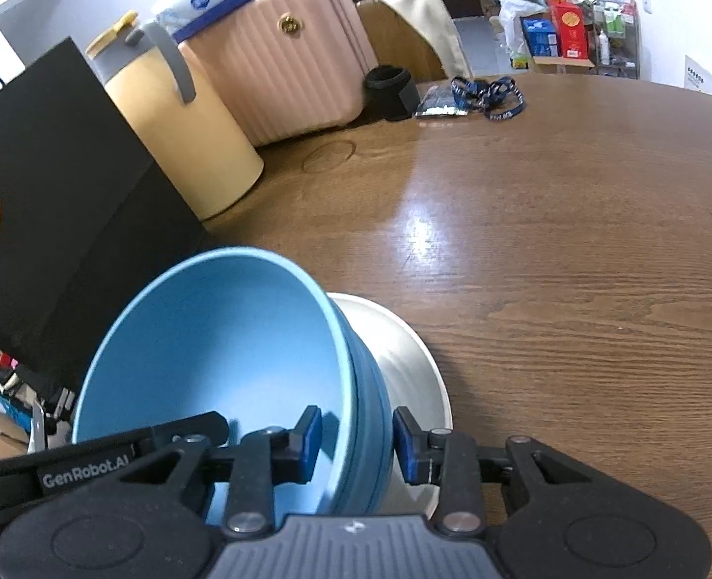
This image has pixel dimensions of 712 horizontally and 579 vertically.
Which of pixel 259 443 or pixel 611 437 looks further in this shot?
pixel 611 437

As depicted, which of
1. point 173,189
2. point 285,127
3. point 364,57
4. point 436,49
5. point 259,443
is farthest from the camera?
point 436,49

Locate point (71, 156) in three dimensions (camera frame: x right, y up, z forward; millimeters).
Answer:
(-277, 140, 261)

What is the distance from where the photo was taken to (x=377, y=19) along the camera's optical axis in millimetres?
561

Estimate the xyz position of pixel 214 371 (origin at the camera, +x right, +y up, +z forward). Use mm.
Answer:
(-76, -43, 182)

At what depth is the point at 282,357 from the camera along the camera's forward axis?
0.569 ft

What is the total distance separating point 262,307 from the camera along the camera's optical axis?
0.173m

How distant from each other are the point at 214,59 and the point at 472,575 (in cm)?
57.8

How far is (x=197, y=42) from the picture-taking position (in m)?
0.394

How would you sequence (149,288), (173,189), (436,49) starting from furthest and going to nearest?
(436,49) → (173,189) → (149,288)

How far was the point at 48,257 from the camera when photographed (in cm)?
24.6

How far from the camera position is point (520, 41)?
153.4cm

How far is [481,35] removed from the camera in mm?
2830

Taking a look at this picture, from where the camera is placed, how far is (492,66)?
7.468ft

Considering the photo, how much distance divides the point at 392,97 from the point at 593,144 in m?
0.258

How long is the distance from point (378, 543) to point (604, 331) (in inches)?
9.06

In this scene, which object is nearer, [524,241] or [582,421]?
[582,421]

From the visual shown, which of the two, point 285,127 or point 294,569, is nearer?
point 294,569

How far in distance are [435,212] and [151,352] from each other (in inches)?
10.36

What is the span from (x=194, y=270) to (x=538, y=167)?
0.327 m

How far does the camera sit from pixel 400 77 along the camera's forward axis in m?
0.425

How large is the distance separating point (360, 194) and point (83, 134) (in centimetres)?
30.9

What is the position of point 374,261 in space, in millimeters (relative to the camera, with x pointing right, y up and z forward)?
(16, 24, 319)
